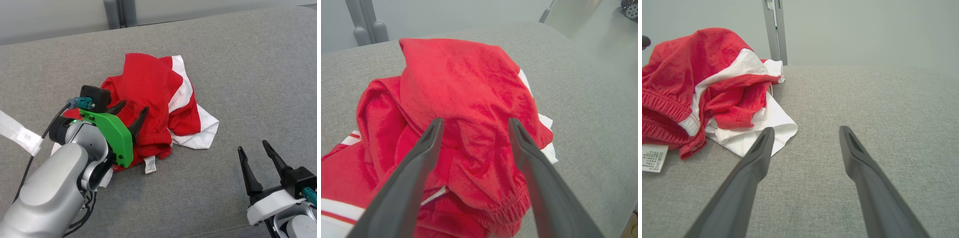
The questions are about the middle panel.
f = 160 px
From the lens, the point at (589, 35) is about 69 in away.
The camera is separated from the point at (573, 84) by 14 in.
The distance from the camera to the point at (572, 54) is 17 in.
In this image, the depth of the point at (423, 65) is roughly 6 in.
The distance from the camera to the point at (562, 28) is 67 in.
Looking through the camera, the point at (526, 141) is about 3 in away.
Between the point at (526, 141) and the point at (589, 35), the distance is 88 in.
